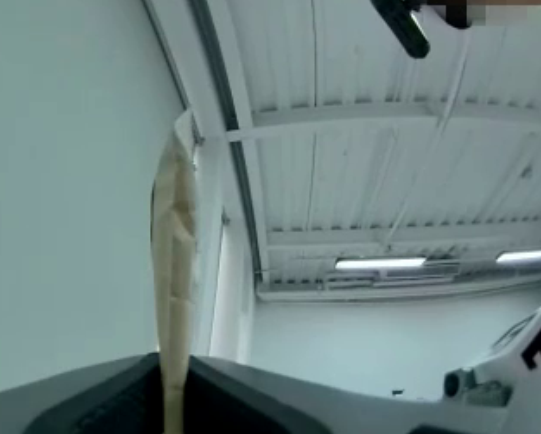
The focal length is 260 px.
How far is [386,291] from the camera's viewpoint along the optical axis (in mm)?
4088

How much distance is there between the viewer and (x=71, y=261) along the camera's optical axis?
0.491 meters

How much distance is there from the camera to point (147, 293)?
0.899 m

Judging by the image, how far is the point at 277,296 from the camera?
4237 mm

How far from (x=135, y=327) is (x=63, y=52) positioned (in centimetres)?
90.9

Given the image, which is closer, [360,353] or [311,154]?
[311,154]

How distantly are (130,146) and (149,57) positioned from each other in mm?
524

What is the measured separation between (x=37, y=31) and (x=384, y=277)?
4.538 metres

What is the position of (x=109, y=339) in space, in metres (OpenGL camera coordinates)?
(-0.454, -0.378, -0.625)

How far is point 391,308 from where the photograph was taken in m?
4.344

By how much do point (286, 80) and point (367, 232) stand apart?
2.162 metres

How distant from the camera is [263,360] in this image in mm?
3910

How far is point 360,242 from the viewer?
10.698 feet

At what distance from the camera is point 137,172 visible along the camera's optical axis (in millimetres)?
869

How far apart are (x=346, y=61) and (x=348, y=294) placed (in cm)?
334.6

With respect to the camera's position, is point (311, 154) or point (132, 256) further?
point (311, 154)

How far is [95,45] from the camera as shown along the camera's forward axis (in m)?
0.606

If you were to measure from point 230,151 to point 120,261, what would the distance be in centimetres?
146.1

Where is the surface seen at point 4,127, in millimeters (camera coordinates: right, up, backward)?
(-477, 187, -305)

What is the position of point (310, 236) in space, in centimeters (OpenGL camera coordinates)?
(48.3, -22.7, -331.0)

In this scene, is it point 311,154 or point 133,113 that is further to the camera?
point 311,154

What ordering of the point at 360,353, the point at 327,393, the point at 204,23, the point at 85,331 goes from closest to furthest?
the point at 327,393, the point at 85,331, the point at 204,23, the point at 360,353

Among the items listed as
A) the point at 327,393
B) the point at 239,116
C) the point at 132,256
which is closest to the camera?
the point at 327,393
